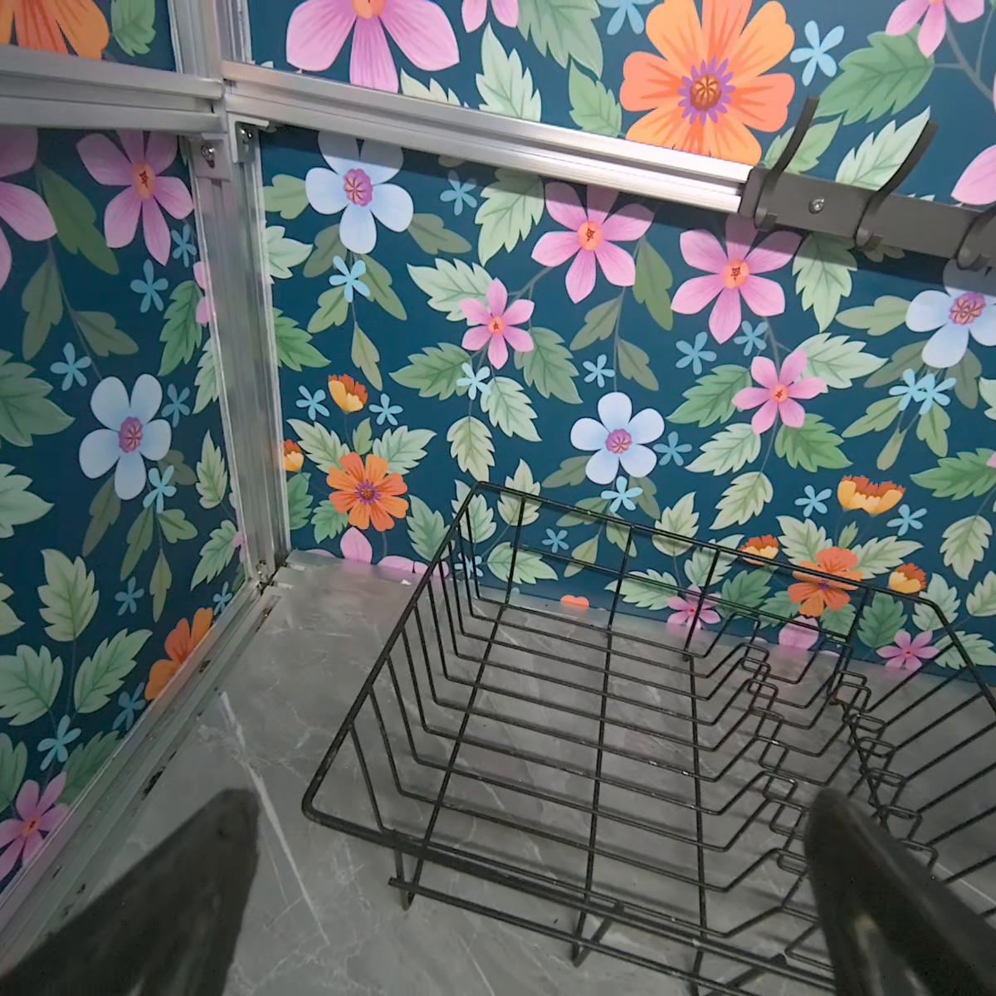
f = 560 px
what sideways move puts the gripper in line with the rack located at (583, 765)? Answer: right by 4.6cm
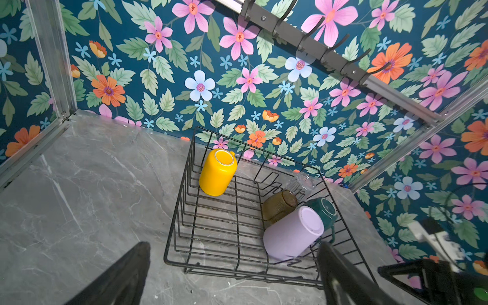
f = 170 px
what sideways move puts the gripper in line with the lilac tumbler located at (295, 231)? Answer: right by 12.9cm
